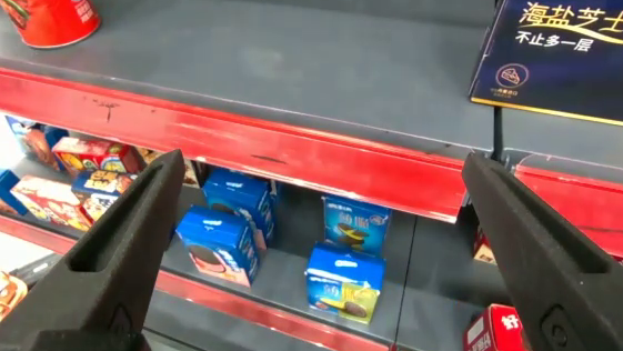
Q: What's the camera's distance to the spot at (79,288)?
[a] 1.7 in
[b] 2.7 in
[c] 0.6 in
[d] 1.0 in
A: [b]
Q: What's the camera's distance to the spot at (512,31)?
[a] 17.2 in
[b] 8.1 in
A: [b]
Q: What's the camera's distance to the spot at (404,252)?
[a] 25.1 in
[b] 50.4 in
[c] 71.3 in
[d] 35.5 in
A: [a]
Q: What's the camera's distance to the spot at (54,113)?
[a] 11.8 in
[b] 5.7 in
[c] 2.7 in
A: [a]
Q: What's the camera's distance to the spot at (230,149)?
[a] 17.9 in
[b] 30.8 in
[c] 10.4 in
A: [c]
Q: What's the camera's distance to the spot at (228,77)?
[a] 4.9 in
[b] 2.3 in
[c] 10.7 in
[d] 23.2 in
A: [c]
